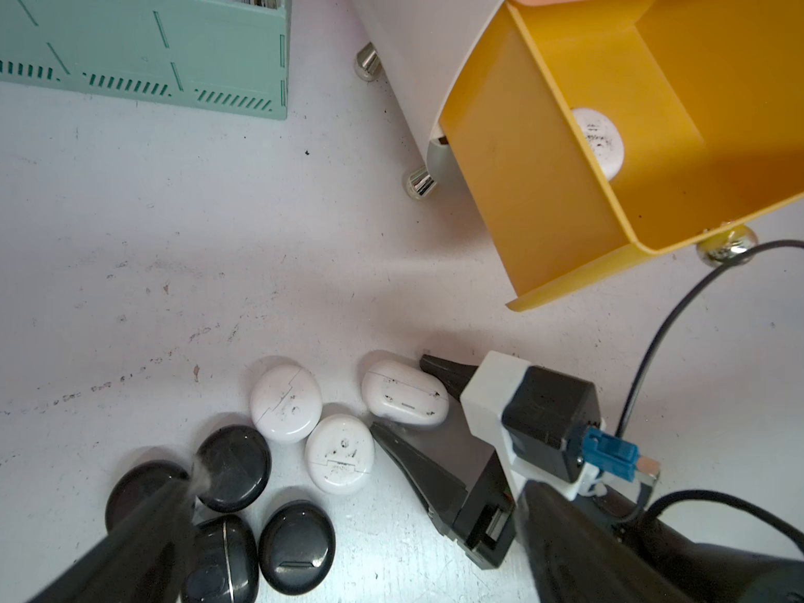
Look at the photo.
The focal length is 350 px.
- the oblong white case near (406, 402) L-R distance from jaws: right: 3.6 cm
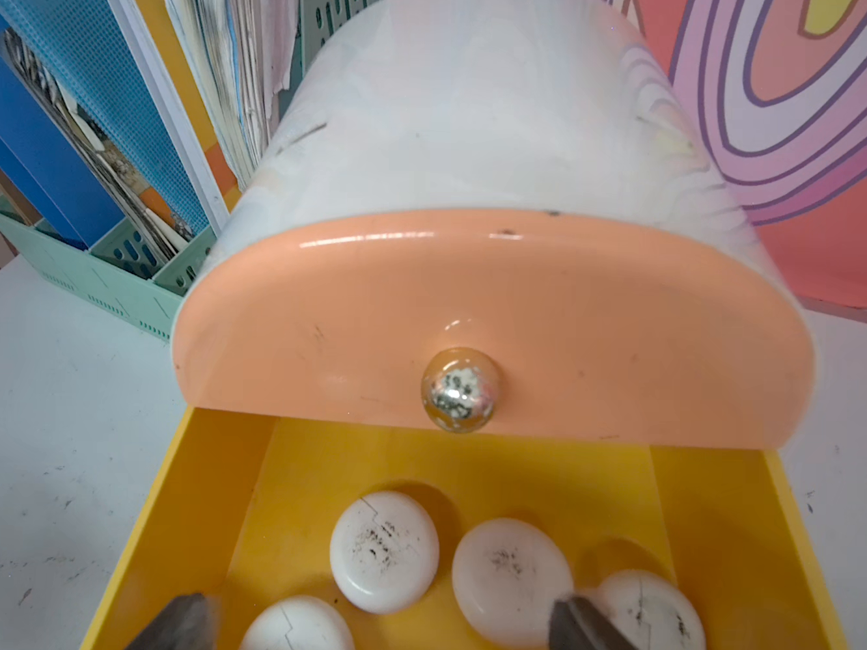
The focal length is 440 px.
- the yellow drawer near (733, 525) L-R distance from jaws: right: 12.5 cm
